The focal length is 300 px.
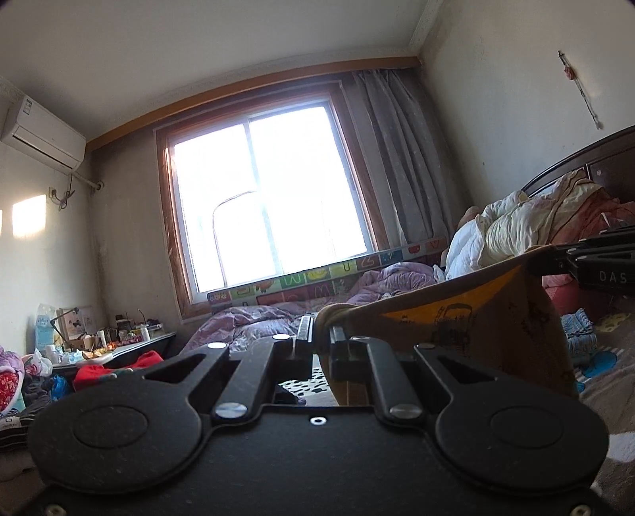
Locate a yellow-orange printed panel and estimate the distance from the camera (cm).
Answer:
(468, 317), 16.0 cm

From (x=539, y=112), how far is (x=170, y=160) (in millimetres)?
2588

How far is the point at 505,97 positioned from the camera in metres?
1.293

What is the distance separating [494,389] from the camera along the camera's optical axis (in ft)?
0.200

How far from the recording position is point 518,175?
144.0 centimetres

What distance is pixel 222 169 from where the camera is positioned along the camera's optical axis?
84.74 inches

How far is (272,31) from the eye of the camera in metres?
1.610

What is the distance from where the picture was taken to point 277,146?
7.186ft

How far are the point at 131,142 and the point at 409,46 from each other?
254.9 cm

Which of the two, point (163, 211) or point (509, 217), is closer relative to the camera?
point (509, 217)

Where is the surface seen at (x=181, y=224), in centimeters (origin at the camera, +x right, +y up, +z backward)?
(-105.2, 23.7, -208.6)

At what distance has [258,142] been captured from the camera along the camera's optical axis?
218.5cm

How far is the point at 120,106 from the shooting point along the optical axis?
175.7 cm

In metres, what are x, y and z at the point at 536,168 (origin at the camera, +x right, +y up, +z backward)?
(1.206, 0.482, -1.263)

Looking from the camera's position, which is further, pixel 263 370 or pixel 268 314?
pixel 268 314

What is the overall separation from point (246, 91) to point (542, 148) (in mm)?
2180

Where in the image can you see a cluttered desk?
(119, 341)

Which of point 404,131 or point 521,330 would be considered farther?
point 404,131

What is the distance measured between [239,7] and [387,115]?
4.441ft
